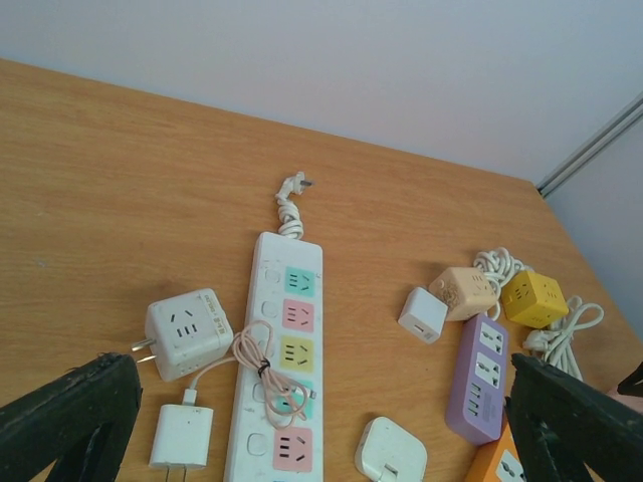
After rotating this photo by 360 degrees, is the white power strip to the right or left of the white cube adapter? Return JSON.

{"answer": "right"}

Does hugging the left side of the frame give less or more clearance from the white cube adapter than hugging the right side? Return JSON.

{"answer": "less"}

